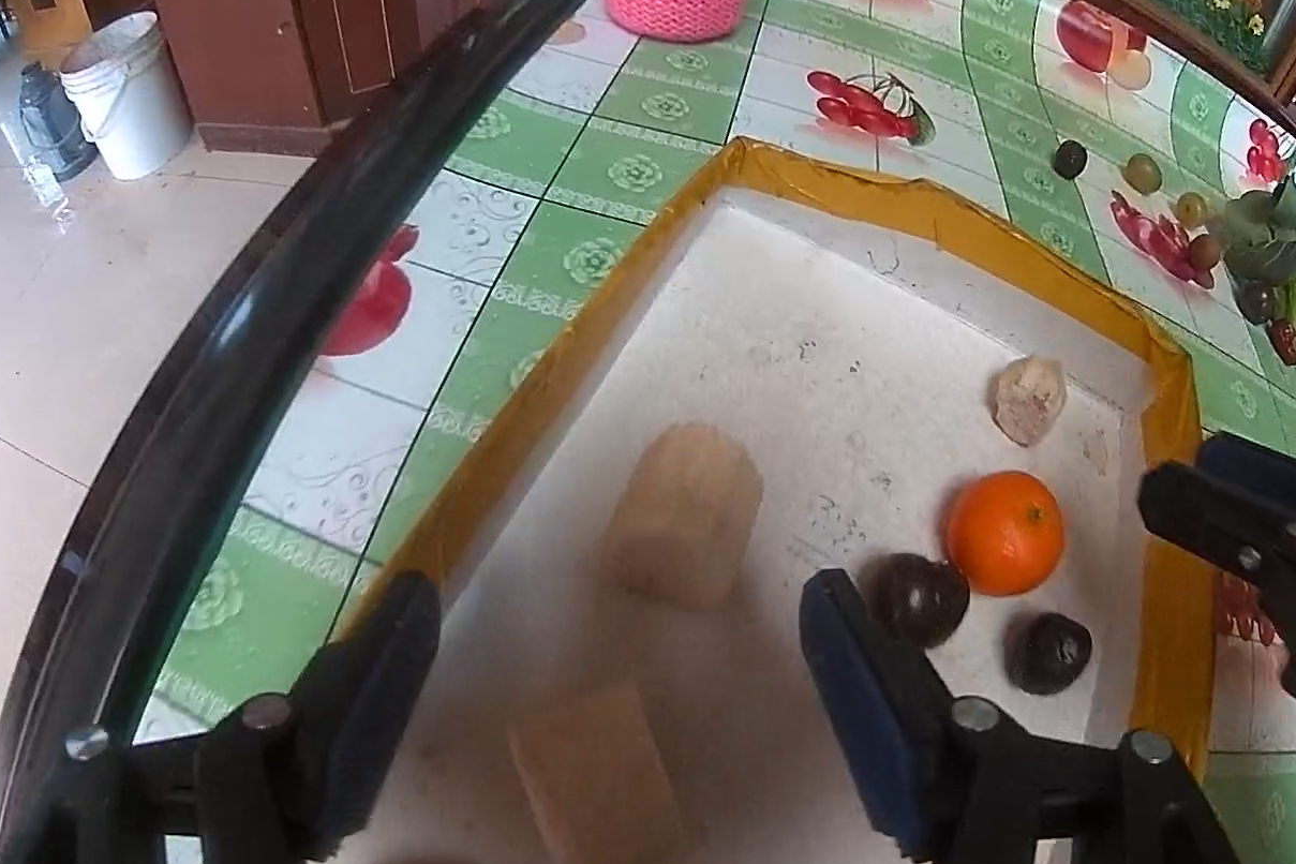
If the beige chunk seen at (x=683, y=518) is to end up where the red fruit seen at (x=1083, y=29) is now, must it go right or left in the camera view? Right
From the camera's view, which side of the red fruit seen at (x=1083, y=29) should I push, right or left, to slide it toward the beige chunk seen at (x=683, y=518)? Right
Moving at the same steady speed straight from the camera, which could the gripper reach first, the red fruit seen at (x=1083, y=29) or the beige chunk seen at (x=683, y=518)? The beige chunk
